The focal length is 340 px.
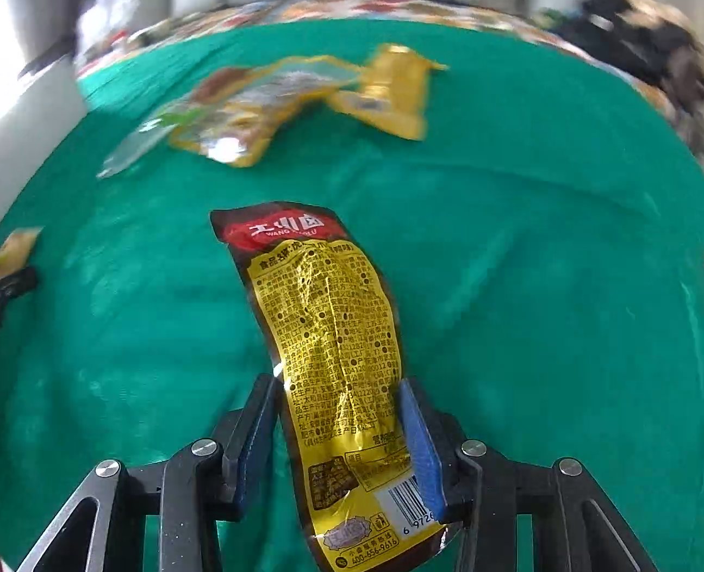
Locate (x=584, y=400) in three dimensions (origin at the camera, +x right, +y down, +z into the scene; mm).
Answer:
(109, 52, 121)

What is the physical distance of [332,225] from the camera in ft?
0.448

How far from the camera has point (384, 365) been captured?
0.374 ft

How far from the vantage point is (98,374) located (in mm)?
133

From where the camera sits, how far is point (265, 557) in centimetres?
9.4

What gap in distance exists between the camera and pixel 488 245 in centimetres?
16.5

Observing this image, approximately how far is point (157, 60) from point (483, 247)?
0.566m

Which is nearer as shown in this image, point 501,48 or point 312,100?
point 312,100

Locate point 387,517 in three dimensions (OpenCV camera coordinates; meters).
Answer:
(0.012, 0.071, 0.084)

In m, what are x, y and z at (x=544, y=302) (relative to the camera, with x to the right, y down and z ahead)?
(0.096, 0.008, 0.147)

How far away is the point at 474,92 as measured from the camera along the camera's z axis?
0.254 meters

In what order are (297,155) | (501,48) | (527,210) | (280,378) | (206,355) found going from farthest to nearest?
(501,48), (297,155), (527,210), (206,355), (280,378)

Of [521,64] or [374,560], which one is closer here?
[374,560]

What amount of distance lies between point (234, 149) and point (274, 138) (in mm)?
34

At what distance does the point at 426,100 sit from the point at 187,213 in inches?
8.04

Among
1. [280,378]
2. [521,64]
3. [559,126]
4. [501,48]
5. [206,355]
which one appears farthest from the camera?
[501,48]

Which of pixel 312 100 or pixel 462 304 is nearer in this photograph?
pixel 462 304

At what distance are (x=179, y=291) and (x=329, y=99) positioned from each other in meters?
0.165

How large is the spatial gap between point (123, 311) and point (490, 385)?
0.187 m

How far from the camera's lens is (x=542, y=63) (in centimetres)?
32.2

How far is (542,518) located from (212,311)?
0.507ft

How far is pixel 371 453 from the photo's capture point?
0.096m

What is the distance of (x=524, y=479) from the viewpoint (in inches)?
2.66
